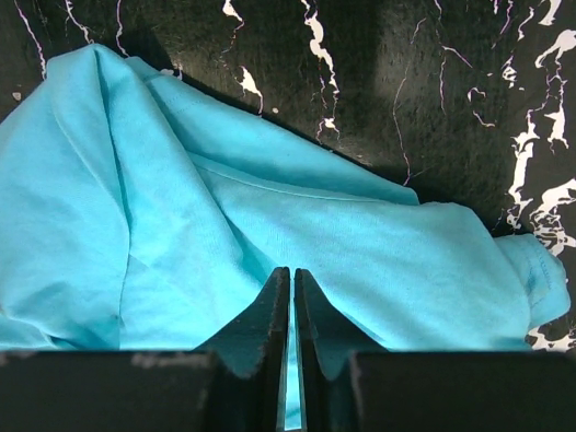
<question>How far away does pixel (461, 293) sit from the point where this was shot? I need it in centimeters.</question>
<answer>20.7 cm.</answer>
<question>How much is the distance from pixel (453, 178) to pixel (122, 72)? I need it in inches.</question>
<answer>Approximately 6.8 in.</answer>
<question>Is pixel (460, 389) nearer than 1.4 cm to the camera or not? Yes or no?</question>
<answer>No.</answer>
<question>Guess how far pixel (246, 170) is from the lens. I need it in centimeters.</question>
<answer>Maybe 22.4 cm.</answer>
